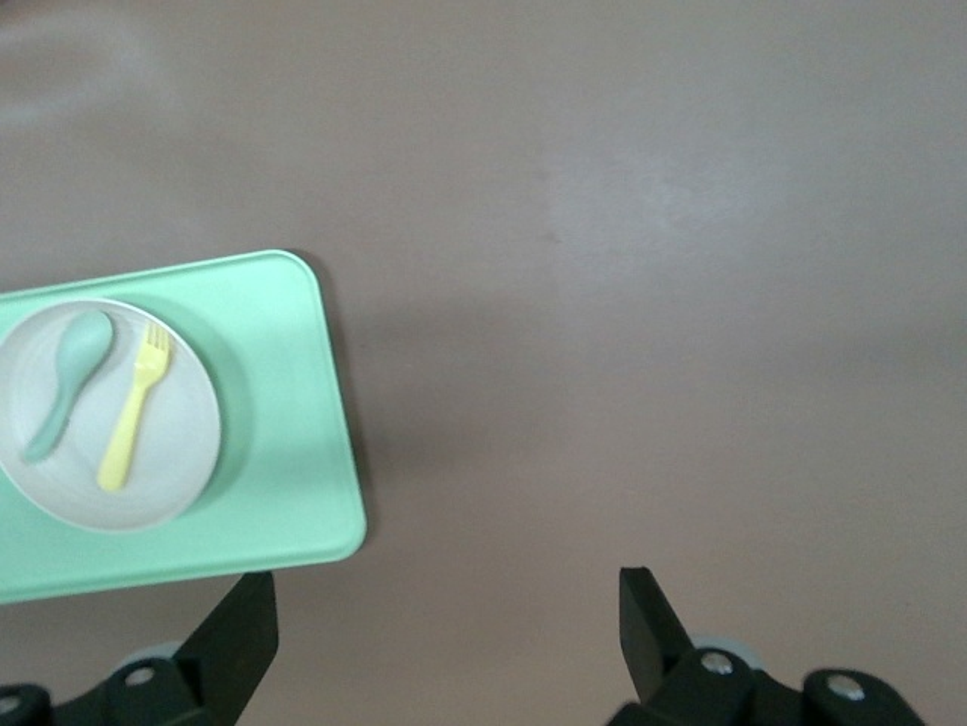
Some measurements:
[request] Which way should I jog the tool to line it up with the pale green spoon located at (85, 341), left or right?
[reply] left
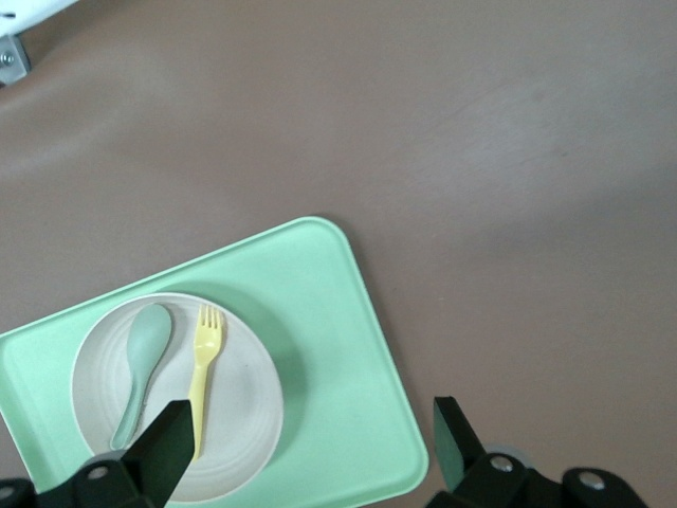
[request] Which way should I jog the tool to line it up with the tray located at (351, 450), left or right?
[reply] right
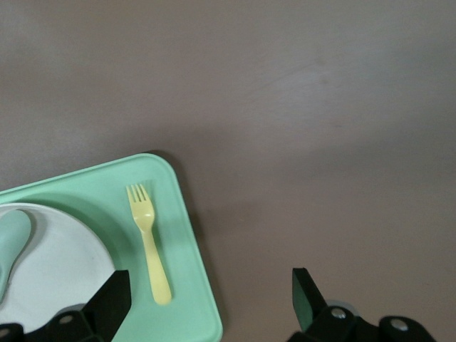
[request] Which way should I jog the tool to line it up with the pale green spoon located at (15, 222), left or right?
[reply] left
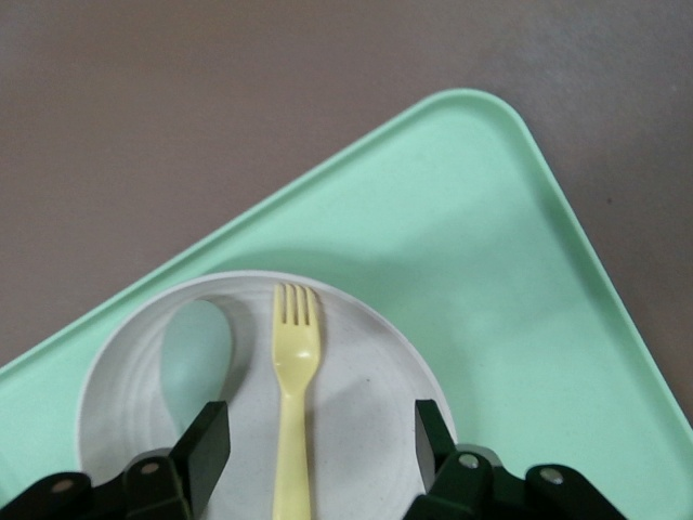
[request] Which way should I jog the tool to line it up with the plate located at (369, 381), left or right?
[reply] right
